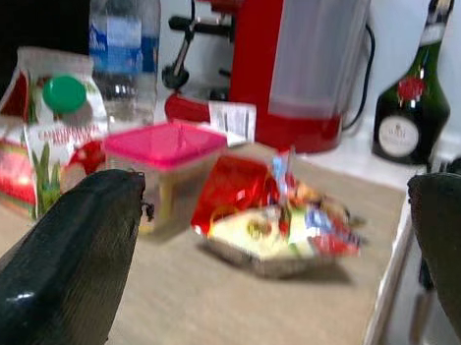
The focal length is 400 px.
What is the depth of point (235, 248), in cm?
24.4
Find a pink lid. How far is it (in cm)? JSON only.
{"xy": [164, 146], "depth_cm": 27.2}
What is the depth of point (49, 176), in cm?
27.9
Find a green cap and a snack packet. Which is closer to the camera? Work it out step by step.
Green cap: at (64, 92), depth ~ 28.4 cm
Snack packet: at (260, 216), depth ~ 25.7 cm
Compare the depths: 25.7 < 28.4
Answer: snack packet
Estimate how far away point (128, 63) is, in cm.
34.0
